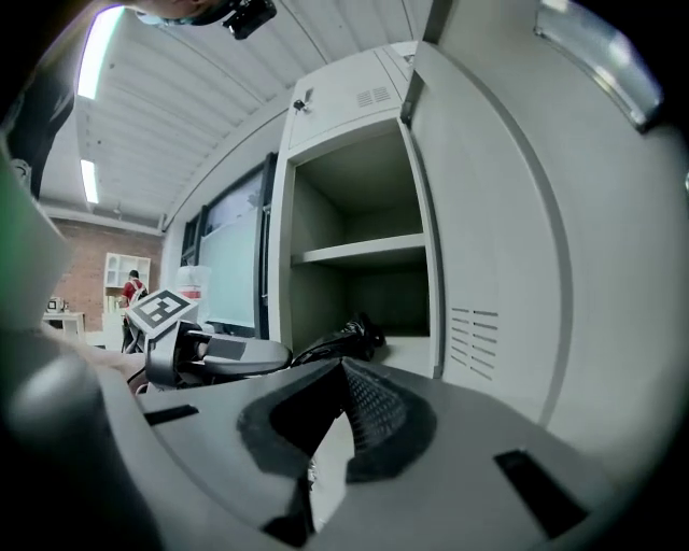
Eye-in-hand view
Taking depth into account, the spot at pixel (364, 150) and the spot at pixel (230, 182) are 239.7 centimeters apart.
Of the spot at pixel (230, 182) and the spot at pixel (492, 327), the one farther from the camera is the spot at pixel (230, 182).
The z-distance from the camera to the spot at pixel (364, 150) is 28.8 centimeters.
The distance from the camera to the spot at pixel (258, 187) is 150.6 centimeters.
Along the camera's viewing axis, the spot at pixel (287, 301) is 28.6 centimeters out.
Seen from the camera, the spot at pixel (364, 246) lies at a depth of 27.5 centimeters.
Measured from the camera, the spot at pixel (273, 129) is 118.8 centimeters away.
